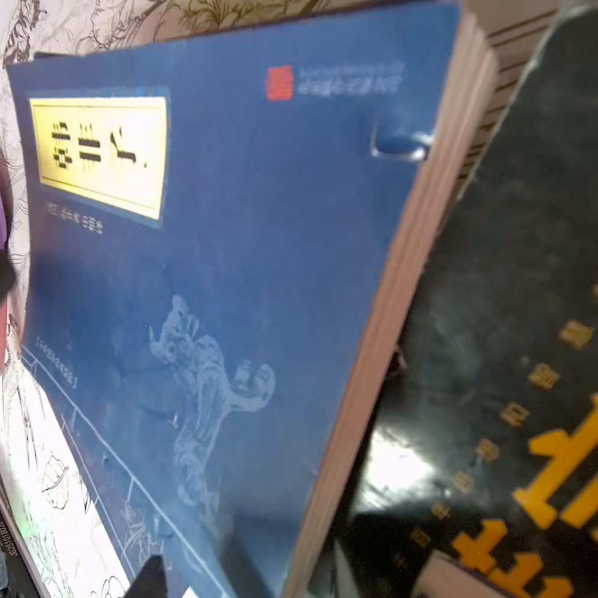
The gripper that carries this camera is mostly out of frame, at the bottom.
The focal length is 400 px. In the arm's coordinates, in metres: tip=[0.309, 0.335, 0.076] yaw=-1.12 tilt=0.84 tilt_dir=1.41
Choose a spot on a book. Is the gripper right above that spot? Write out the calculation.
Book: at (242, 168)
Spot straight below the gripper: (259, 569)
Offset right in the picture ≈ 0.002 m
Offset up in the picture ≈ 0.088 m
Picture right, in the arm's axes = (cos(yaw), sin(yaw)) = (cos(-1.12), sin(-1.12)) = (0.436, -0.900)
Picture up, in the arm's axes = (-sin(yaw), cos(yaw)) = (0.900, 0.436)
Move = offset right × picture right + offset up × picture up = 0.002 × (0.436, -0.900) + 0.088 × (0.900, 0.436) = (0.080, 0.037) m
New position = tip + move = (0.309, 0.335) + (0.080, 0.037) = (0.389, 0.372) m
Length of the move = √(0.080² + 0.037²) = 0.088 m
Lined up (within 0.02 m)? 0.088 ≥ 0.02, so no
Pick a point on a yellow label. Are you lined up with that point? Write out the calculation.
Yellow label: at (102, 138)
Spot straight below the gripper: (259, 569)
Offset right in the picture ≈ -0.060 m
Offset up in the picture ≈ 0.114 m
Picture right, in the arm's axes = (cos(yaw), sin(yaw)) = (cos(-1.12), sin(-1.12)) = (0.436, -0.900)
Picture up, in the arm's axes = (-sin(yaw), cos(yaw)) = (0.900, 0.436)
Move = offset right × picture right + offset up × picture up = -0.060 × (0.436, -0.900) + 0.114 × (0.900, 0.436) = (0.076, 0.104) m
New position = tip + move = (0.309, 0.335) + (0.076, 0.104) = (0.385, 0.439) m
Length of the move = √(0.076² + 0.104²) = 0.129 m
Lined up (within 0.02 m)? 0.129 ≥ 0.02, so no
